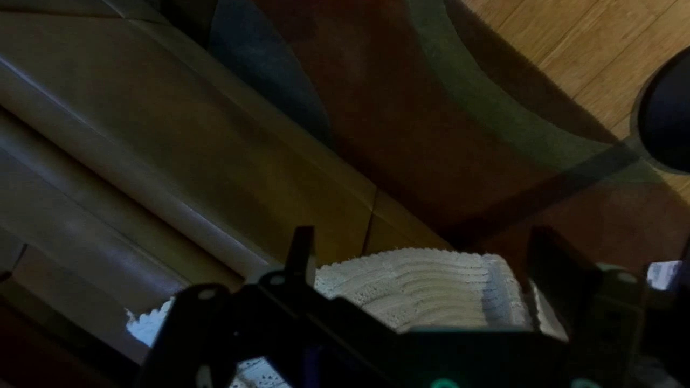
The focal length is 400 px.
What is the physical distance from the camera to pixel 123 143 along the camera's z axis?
502mm

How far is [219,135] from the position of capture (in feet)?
2.15

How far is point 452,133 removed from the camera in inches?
43.35

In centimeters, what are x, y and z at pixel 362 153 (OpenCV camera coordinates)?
(4.8, -12.7, 116.8)

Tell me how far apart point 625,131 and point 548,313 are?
606 millimetres

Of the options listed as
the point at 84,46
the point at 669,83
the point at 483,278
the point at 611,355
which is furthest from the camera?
the point at 669,83

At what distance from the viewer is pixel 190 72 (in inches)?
30.48

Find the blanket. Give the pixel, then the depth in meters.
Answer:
(415, 285), 0.650 meters

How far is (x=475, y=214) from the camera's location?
1183mm

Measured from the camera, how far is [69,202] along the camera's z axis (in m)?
0.49

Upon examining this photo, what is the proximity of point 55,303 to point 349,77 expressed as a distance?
1.00 m

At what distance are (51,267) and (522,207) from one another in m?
1.28

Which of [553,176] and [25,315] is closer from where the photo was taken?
[553,176]

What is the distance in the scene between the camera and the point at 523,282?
1.22 m

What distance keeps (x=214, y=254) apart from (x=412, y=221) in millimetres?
553

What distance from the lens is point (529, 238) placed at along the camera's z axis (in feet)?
3.89

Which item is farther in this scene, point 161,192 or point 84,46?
point 84,46

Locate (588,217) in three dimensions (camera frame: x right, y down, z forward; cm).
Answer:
(69.0, 5.9, 112.5)
